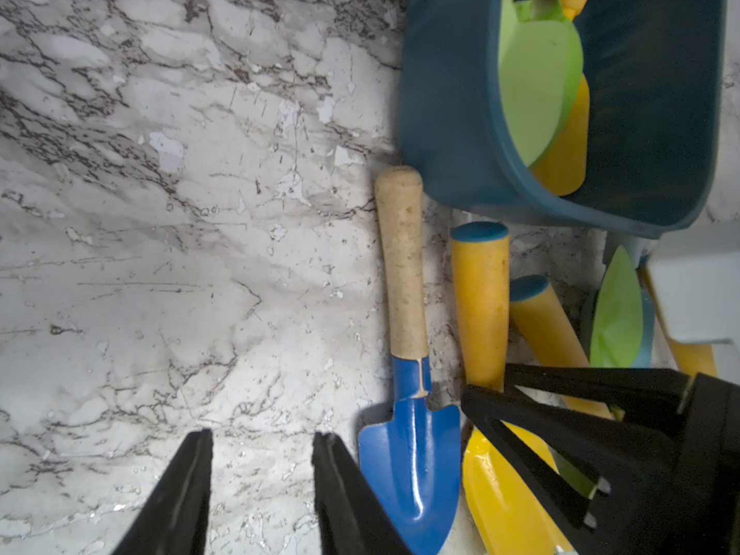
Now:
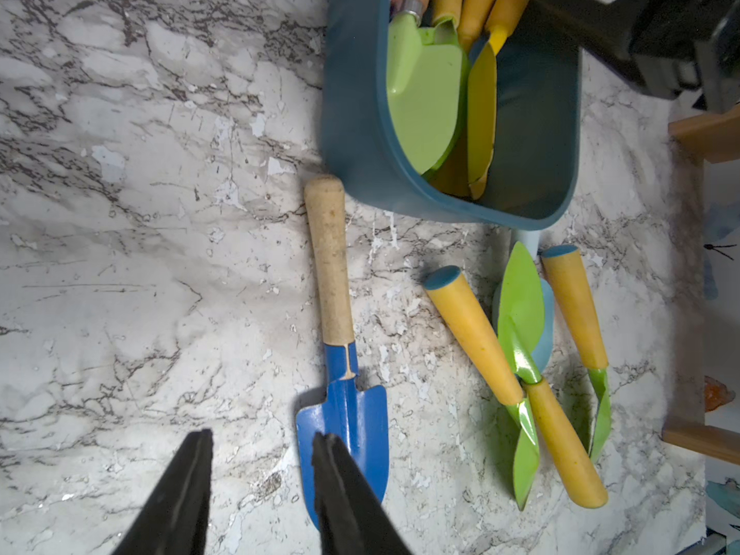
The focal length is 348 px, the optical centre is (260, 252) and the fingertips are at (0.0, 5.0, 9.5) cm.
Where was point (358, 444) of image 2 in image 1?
[427, 468]
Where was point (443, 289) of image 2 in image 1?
[528, 301]
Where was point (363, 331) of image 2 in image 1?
[433, 342]
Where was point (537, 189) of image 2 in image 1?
[654, 186]
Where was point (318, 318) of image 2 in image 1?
[385, 326]
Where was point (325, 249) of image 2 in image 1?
[399, 250]
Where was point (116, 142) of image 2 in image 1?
[175, 129]
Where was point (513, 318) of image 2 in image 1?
[604, 335]
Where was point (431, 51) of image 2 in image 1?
[528, 29]
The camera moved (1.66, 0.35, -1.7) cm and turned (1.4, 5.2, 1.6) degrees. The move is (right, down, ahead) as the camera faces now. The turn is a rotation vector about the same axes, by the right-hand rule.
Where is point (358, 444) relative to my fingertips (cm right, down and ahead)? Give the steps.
Same point in image 1: (427, 468)
Lens distortion: small
Without the rotation = (427, 468) rotated by (-1.4, -5.2, -1.6) degrees = (398, 467)
Disparity in x = 398 - 358 = 40 px
Pixels from centre = 398 - 260 = 138 px
Depth = (focal length * move right - pixels from centre * move ahead) / disparity = (348 * 1.66 - 138 * (-1.7)) / 40 = (577.68 - (-234.6)) / 40 = 812.28 / 40 = 20.3 cm
Right of the camera ≈ 5.7 cm
Down from the camera ≈ 10.4 cm
From the fingertips = (right, down, depth) - fingertips = (5.7, 10.4, 20.3) - (0.0, 5.0, 9.5) = (5.7, 5.4, 10.8) cm
Between the fingers? no
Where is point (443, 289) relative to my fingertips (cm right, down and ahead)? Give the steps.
Same point in image 1: (528, 301)
Lens distortion: small
Without the rotation = (528, 301) rotated by (-1.4, -5.2, -1.6) degrees = (483, 300)
Disparity in x = 483 - 443 = 40 px
Pixels from centre = 483 - 260 = 223 px
Depth = (focal length * move right - pixels from centre * move ahead) / disparity = (348 * 1.66 - 223 * (-1.7)) / 40 = (577.68 - (-379.1)) / 40 = 956.78 / 40 = 23.9 cm
Right of the camera = (x - centre x) * depth / focal length = (443 - 260) * 23.9 / 348 = 12.6 cm
Down from the camera = (y - centre y) * depth / focal length = (289 - 252) * 23.9 / 348 = 2.5 cm
From the fingertips = (right, down, depth) - fingertips = (12.6, 2.5, 23.9) - (0.0, 5.0, 9.5) = (12.6, -2.5, 14.4) cm
Between the fingers? no
